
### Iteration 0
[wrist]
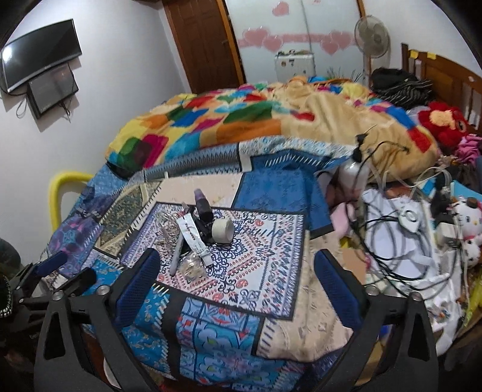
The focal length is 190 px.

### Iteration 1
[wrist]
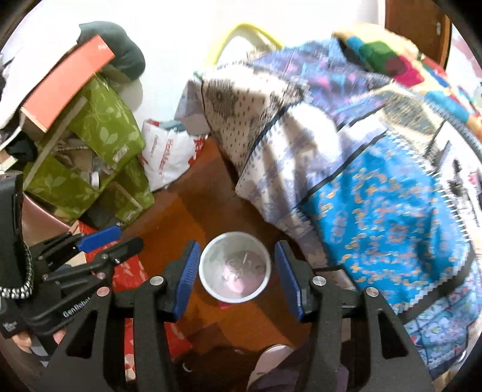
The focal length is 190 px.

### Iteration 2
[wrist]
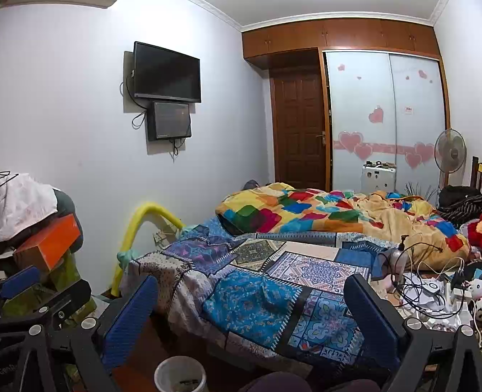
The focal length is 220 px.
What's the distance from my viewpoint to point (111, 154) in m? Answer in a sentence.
It's roughly 1.183 meters from the lens.
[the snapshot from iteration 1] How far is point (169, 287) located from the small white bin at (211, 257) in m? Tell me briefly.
Roughly 0.427 meters in a straight line.
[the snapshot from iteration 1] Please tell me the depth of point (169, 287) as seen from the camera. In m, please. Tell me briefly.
About 0.075 meters.
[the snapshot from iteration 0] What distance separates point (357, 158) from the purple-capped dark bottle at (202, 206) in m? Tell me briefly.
Straight line: 0.312 meters.
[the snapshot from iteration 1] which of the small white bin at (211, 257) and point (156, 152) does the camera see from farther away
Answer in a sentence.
My answer is point (156, 152).
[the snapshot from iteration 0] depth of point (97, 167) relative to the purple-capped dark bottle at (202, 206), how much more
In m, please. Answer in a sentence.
Depth difference is 0.813 meters.
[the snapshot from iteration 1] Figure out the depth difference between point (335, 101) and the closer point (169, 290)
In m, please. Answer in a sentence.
Point (335, 101) sits 0.166 meters further back.
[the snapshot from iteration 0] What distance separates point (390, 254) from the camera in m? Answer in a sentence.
Its depth is about 0.256 meters.
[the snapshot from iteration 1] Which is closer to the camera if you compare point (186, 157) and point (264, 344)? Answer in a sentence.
The closer one is point (264, 344).
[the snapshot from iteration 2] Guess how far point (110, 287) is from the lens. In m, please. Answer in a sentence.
I'd say 1.155 meters.
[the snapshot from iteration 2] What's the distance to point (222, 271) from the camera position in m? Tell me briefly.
Estimated at 0.697 meters.
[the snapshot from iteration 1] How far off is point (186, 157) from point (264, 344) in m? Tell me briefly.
Roughly 0.808 meters.
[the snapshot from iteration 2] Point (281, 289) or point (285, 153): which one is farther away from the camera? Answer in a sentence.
Point (285, 153) is further away.
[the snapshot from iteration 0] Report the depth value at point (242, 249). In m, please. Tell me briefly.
0.272 meters.
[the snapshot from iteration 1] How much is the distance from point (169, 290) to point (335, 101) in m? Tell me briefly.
~0.324 meters
